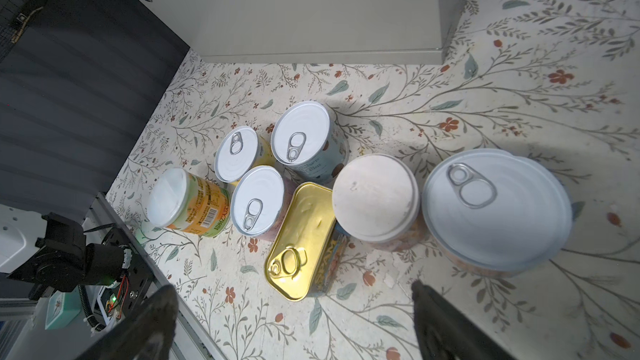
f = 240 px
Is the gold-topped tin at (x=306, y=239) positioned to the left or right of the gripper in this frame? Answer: right
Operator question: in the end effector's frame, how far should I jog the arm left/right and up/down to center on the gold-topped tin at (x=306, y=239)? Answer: right 1.1 cm, then down 7.7 cm
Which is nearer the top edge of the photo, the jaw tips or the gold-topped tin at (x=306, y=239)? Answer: the gold-topped tin at (x=306, y=239)
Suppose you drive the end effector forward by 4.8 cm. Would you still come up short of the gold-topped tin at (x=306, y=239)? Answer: yes
